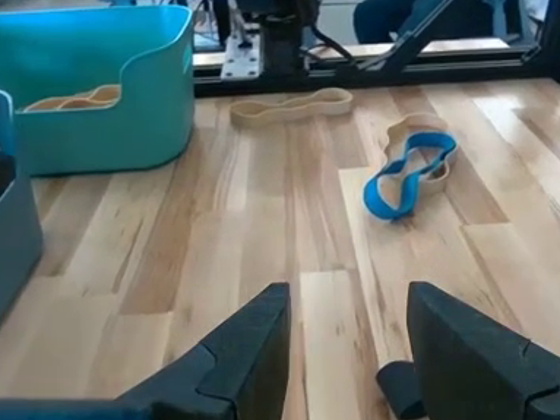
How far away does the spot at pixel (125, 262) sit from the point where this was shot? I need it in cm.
37.4 cm.
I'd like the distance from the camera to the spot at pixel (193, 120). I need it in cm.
54.0 cm.
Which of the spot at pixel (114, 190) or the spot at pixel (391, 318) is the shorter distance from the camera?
The spot at pixel (391, 318).
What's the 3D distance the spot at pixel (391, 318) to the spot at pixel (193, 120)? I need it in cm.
33.5 cm.
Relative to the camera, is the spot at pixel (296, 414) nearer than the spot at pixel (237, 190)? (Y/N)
Y.
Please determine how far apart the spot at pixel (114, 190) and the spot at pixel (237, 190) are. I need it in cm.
11.8 cm.
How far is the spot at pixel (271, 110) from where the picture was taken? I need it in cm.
55.6 cm.
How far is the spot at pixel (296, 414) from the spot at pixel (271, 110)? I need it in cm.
37.7 cm.
